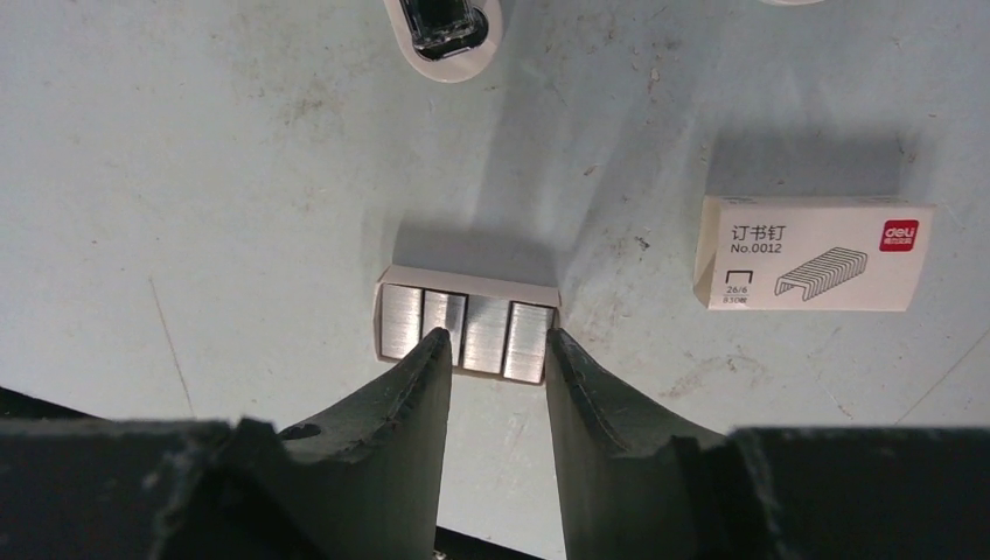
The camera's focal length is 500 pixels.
From the end effector fingertips to the small white cardboard box at 795,253 it is 8.5 cm.
